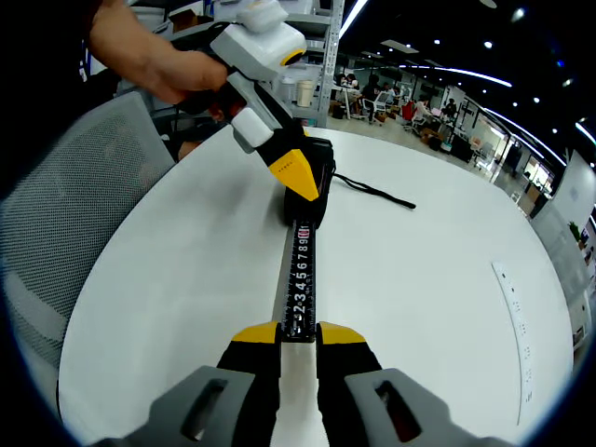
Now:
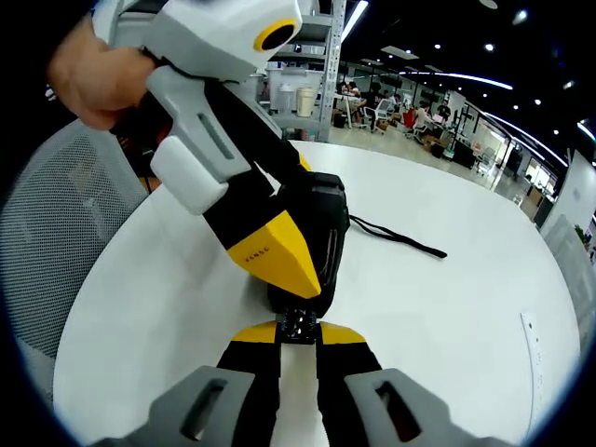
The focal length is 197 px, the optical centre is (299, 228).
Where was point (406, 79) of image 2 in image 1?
[406, 73]
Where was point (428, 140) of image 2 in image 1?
[426, 132]
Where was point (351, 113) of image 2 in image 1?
[350, 104]
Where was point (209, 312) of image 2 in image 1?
[238, 228]
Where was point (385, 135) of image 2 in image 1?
[383, 126]
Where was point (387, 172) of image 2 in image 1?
[373, 151]
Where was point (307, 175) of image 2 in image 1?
[308, 137]
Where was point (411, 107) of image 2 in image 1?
[410, 100]
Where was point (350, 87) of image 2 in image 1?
[349, 79]
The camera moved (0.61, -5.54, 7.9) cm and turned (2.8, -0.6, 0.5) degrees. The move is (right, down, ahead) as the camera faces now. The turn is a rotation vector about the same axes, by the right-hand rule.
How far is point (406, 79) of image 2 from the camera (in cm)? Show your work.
Match in image 1: (406, 73)
Lens distortion: too large to triangulate
Depth ≈ 384.8 cm
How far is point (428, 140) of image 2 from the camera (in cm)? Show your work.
Match in image 1: (426, 132)
Lens distortion: too large to triangulate
Depth ≈ 359.0 cm
